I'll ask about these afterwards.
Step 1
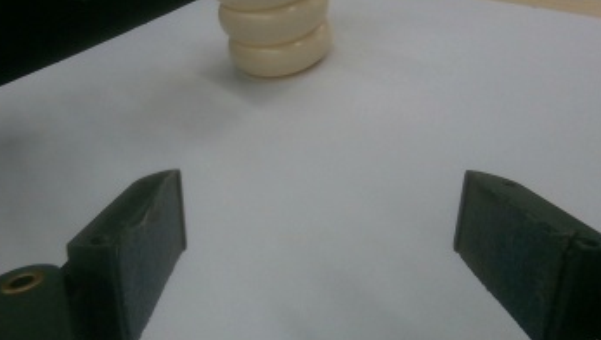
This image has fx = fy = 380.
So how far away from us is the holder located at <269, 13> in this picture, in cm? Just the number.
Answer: 30.9
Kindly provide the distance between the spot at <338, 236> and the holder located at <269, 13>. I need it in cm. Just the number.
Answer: 19.6
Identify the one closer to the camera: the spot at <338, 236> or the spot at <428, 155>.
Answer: spot at <338, 236>
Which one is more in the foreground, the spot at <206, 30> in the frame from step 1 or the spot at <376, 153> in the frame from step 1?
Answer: spot at <376, 153> in the frame from step 1
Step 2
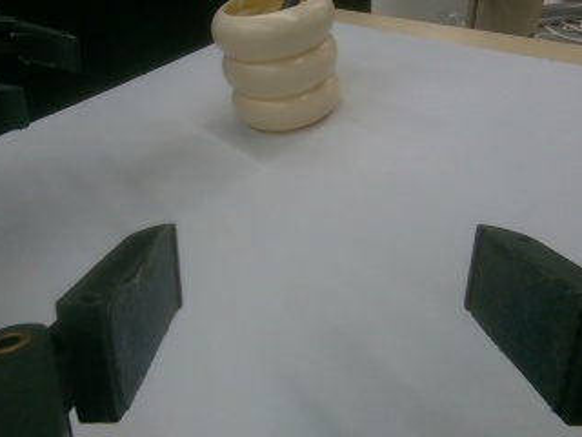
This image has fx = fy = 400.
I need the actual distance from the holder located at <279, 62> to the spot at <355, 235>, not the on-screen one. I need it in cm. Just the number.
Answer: 15.6
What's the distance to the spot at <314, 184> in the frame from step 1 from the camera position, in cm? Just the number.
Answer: 25.2
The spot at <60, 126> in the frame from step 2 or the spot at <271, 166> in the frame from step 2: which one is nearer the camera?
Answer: spot at <271, 166> in the frame from step 2
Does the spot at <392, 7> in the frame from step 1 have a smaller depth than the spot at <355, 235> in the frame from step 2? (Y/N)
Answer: N
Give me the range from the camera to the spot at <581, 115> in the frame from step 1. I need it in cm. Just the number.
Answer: 26.4
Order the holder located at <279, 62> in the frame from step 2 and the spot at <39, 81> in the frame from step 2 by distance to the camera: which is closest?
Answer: holder located at <279, 62> in the frame from step 2
